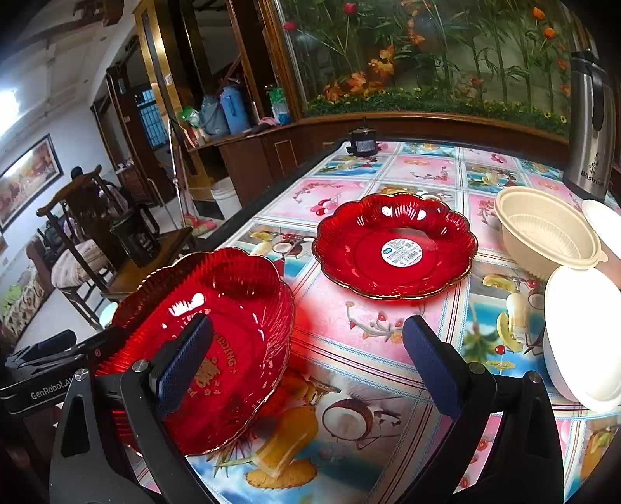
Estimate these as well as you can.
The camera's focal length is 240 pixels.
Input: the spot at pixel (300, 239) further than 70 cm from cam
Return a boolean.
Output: false
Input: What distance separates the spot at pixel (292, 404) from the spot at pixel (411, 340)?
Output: 9.7 cm
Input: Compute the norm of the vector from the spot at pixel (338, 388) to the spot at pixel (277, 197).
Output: 33.0 cm
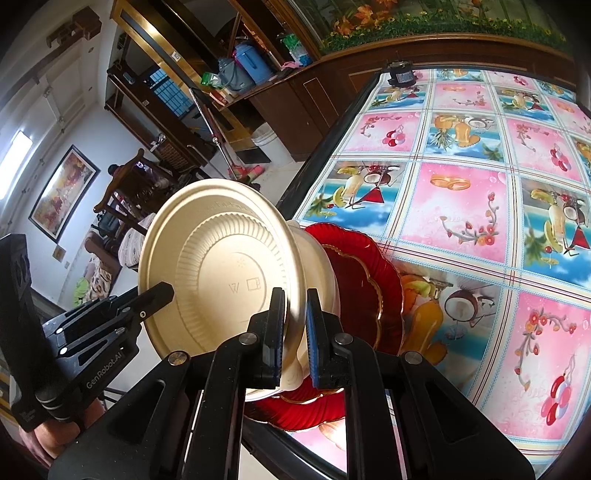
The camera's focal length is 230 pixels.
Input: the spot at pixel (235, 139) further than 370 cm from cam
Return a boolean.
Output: false
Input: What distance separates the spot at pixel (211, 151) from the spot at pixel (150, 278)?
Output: 376.5 cm
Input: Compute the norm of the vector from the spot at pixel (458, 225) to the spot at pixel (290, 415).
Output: 24.3 cm
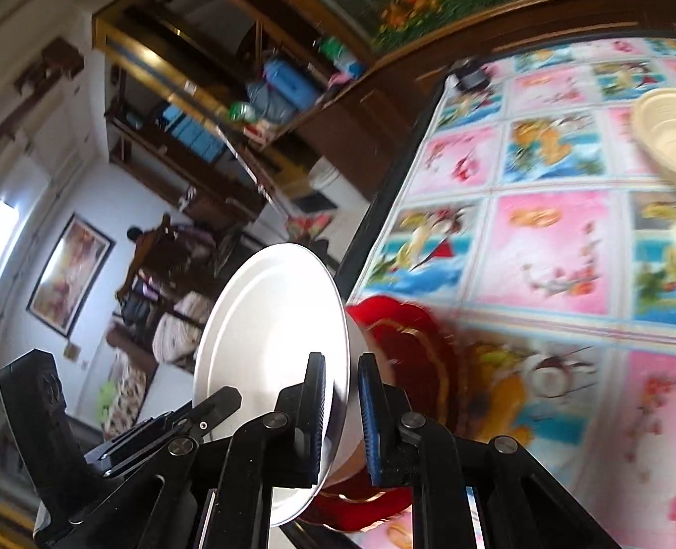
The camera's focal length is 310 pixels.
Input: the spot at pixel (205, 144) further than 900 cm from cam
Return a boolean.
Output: false
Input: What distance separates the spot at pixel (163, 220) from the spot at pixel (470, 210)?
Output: 126.4 cm
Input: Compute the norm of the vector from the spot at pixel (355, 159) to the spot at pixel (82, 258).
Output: 434.3 cm
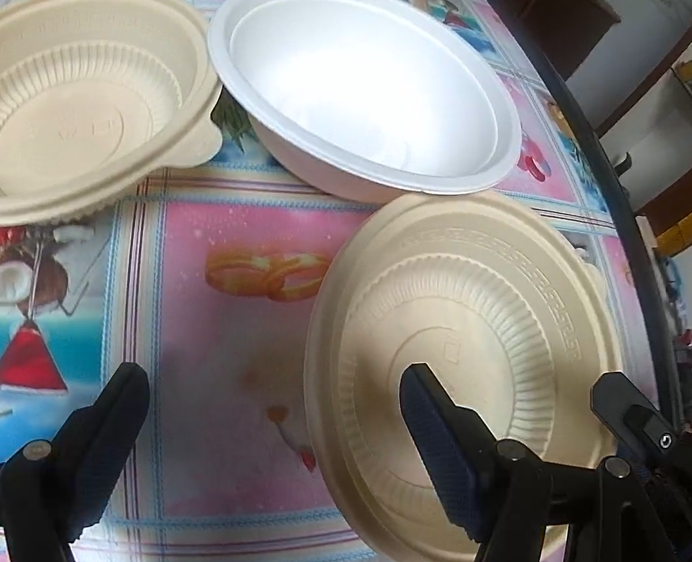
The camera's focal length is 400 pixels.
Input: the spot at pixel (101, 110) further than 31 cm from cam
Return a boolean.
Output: false
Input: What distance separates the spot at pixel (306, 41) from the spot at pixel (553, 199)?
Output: 19.1 cm
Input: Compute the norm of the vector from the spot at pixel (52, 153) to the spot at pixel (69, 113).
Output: 2.7 cm
